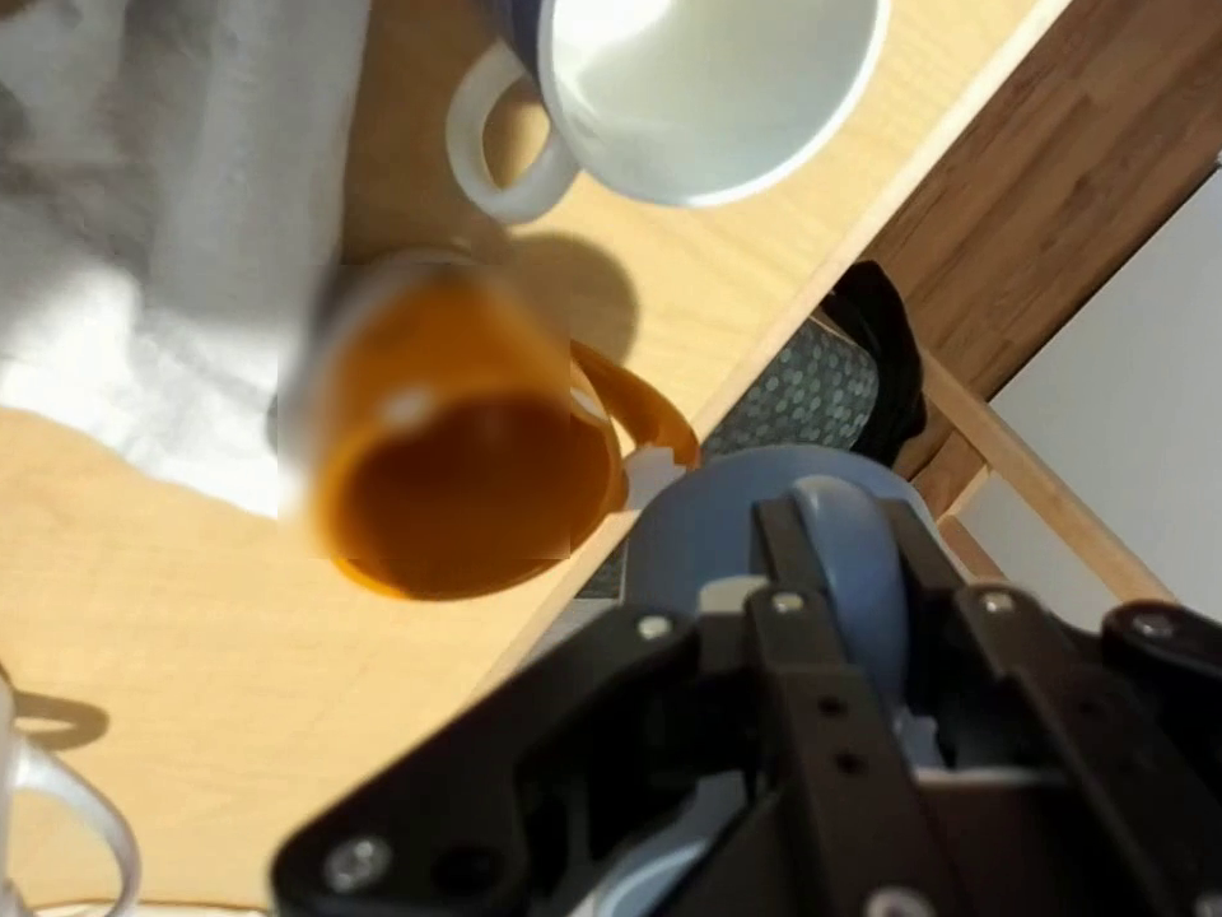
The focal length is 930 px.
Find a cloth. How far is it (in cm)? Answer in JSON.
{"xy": [153, 110], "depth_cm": 22.6}
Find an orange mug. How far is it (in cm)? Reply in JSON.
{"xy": [465, 443], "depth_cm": 31.5}
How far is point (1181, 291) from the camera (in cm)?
183.7
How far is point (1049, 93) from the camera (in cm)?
155.5
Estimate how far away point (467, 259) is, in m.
0.313
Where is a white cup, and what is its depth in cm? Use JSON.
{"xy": [702, 91], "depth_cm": 24.4}
